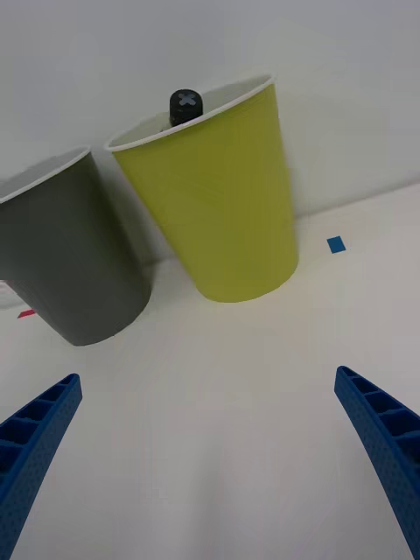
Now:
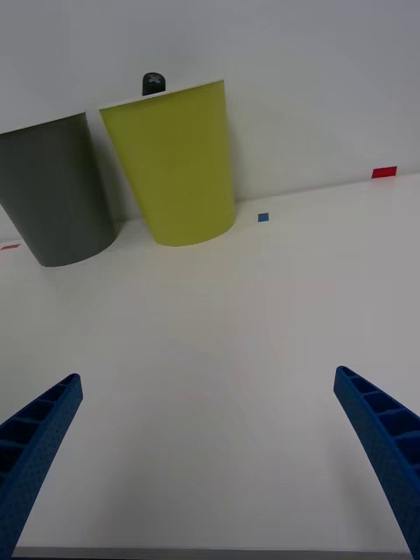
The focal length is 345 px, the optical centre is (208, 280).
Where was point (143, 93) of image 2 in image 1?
[171, 120]
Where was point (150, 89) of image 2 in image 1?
[181, 115]
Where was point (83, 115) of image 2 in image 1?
[88, 156]
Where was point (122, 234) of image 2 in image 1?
[155, 284]
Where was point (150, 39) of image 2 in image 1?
[158, 39]
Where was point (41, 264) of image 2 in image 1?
[70, 343]
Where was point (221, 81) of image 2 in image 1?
[271, 86]
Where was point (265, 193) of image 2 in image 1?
[322, 206]
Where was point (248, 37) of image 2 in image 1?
[288, 11]
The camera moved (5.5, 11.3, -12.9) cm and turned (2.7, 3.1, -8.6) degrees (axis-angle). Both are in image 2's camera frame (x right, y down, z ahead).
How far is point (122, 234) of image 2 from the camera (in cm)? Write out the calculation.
In image 1: (155, 284)
Lens distortion: small
Corrected for the turn = (155, 284) rotated by (-2.7, -3.1, 8.6) degrees = (134, 291)
Parallax in y = 291 - 234 = 57 px
Pixels from centre = 291 - 280 = 11 px
Depth = (focal length · move down - pixels from centre · move ahead) / parallax = (345 · 11.3 - 11 · (-12.9)) / 57 = (3898.5 - (-141.9)) / 57 = 4040.4 / 57 = 70.9 cm
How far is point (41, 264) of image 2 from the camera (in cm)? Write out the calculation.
In image 1: (70, 343)
Lens distortion: small
Corrected for the turn = (70, 343) rotated by (-2.7, -3.1, 8.6) degrees = (37, 338)
Parallax in y = 338 - 264 = 74 px
Pixels from centre = 338 - 280 = 58 px
Depth = (focal length · move down - pixels from centre · move ahead) / parallax = (345 · 11.3 - 58 · (-12.9)) / 74 = (3898.5 - (-748.2)) / 74 = 4646.7 / 74 = 62.8 cm
